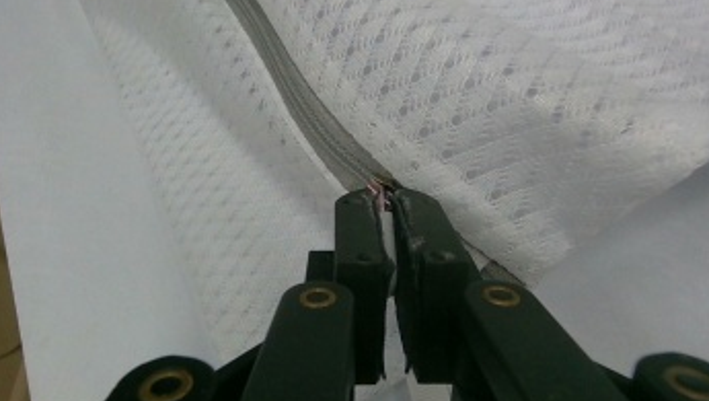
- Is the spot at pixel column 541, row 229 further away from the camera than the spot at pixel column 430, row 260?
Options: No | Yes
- Yes
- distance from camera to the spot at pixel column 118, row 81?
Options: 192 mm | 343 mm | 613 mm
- 192 mm
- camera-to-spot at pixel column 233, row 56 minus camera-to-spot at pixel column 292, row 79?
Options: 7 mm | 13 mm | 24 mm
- 24 mm
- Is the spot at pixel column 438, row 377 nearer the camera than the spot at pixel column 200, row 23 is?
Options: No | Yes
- Yes
